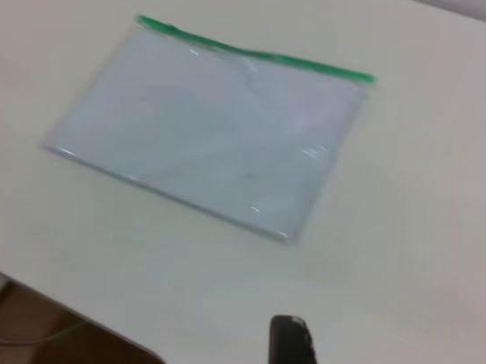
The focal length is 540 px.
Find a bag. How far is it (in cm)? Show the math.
Position in the image: (203, 132)
Opposite edges: (101, 71), (332, 161)
Apparent span = √((332 - 101)² + (161 - 71)²) = 248 px
True span ≈ 30.5 cm
Distance = focal length × true span / apparent span = 540 × 30.5 / 248 = 66.4 cm
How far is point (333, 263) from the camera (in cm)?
53.6
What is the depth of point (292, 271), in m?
0.534
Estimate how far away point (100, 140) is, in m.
0.626
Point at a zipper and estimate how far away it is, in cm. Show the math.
Position in the image: (259, 55)
Opposite edges: (138, 22), (371, 82)
Apparent span = √((371 - 138)² + (82 - 22)²) = 241 px
True span ≈ 30.8 cm
Distance = focal length × true span / apparent span = 540 × 30.8 / 241 = 69.0 cm
